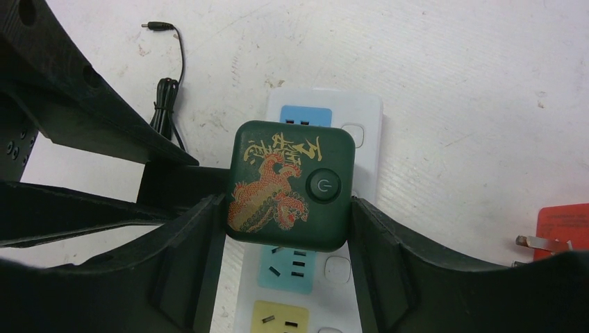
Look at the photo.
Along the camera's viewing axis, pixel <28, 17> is nine centimetres out.
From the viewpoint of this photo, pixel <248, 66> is twenty-seven centimetres away.
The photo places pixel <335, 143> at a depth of thirteen centimetres.
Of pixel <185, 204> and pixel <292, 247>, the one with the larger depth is pixel <185, 204>.
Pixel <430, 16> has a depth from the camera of twenty-three centimetres.
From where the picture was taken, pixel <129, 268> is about six centimetres away.
